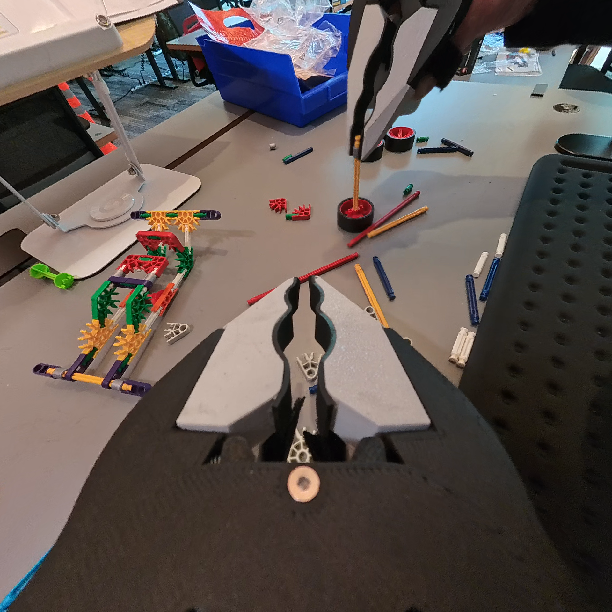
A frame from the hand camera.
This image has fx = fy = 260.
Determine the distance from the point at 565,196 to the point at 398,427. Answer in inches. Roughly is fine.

Around 14 inches, point to point.

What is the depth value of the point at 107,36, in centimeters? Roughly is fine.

Maybe 26 centimeters.

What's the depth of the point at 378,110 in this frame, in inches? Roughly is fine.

9 inches or so.

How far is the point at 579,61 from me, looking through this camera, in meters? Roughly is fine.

Somewhere near 1.67 meters.

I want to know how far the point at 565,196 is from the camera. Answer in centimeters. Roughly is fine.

28 centimeters, roughly.

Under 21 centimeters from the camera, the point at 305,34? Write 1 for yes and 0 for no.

0

